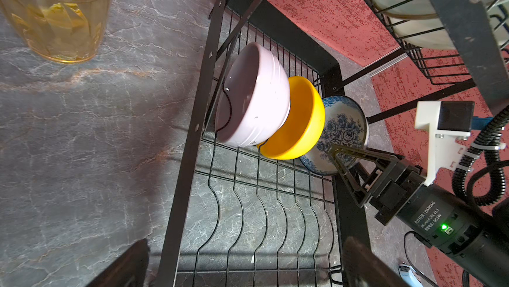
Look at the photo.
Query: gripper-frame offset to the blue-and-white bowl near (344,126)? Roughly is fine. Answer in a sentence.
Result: Move 16 centimetres to the right, 4 centimetres down and 22 centimetres forward.
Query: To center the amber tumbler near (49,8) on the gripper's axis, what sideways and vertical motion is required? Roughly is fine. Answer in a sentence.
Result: The sideways and vertical offset from the gripper's axis to the amber tumbler near (49,8) is 14 centimetres to the left and 10 centimetres up.
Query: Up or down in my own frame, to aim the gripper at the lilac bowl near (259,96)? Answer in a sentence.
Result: In the gripper's own frame, pointing straight at the lilac bowl near (259,96) requires the gripper to move up.
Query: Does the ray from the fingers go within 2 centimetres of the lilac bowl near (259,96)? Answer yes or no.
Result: No.
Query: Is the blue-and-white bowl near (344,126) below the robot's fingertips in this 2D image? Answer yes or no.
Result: No.
